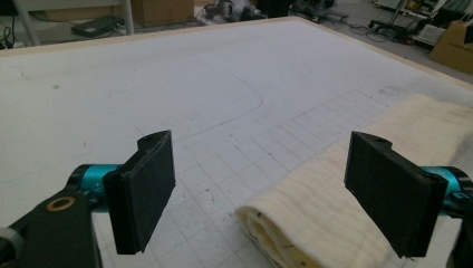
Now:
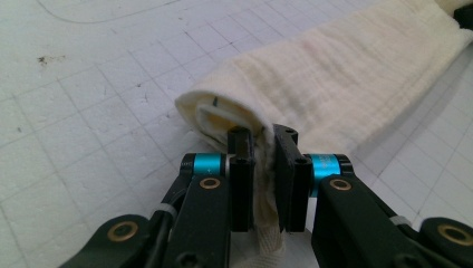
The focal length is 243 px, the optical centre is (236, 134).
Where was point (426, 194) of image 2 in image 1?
out of view
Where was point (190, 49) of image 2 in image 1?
[240, 160]
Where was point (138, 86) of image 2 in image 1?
[207, 191]
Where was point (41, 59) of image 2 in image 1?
hidden
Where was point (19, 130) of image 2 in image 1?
hidden
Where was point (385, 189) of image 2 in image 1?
out of view
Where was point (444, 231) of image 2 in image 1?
on the gripper
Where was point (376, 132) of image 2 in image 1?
hidden
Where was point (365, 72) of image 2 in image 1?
hidden
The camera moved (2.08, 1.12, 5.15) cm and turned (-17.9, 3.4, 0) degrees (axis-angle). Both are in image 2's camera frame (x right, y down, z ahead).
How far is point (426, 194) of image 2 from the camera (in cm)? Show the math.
Same point in image 1: out of view, so can't triangulate
Depth by eye ≈ 12.9 cm
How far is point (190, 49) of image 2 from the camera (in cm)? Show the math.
Same point in image 1: (240, 160)
Lens distortion: small
Corrected for the turn = (240, 160) rotated by (17.9, -3.4, 0) degrees = (225, 83)
Parallax in x = 225 - 190 = 35 px
Pixels from centre = 225 - 236 = -11 px
Depth = (focal length * move right - pixels from centre * move ahead) / parallax = (243 * 2.08 - (-11) * 5.15) / 35 = (505.44 - (-56.65)) / 35 = 562.09 / 35 = 16.1 cm
